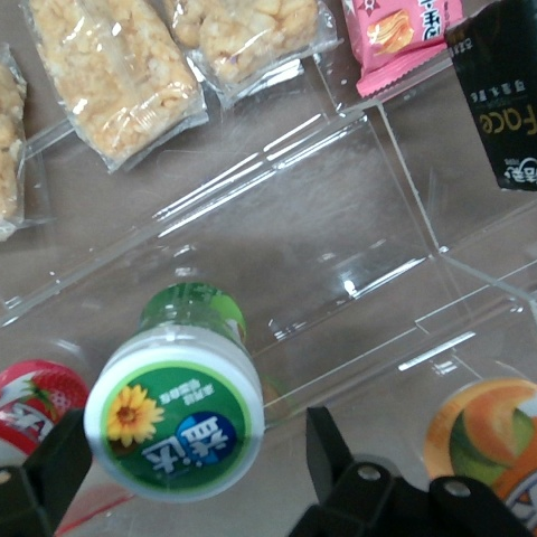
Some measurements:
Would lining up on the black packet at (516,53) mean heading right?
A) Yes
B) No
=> A
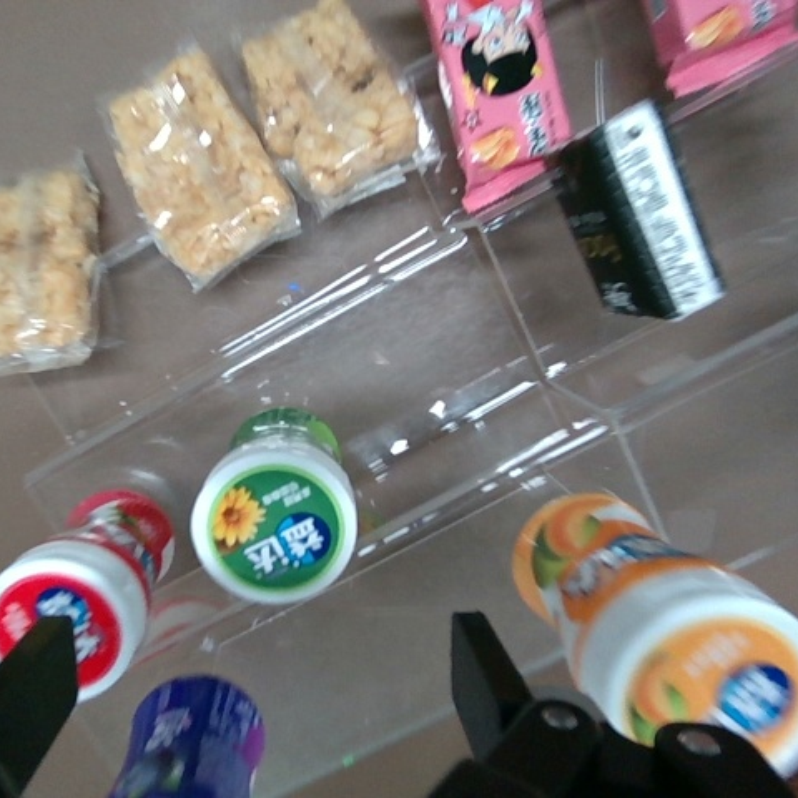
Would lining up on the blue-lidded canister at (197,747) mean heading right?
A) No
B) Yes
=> A
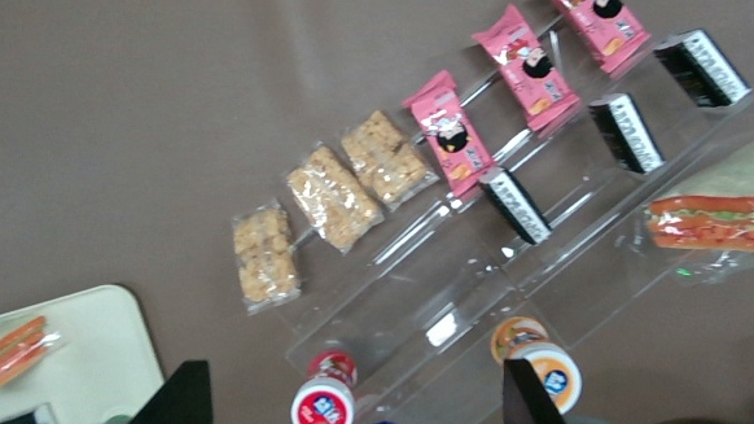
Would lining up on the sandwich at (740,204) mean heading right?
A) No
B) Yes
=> B
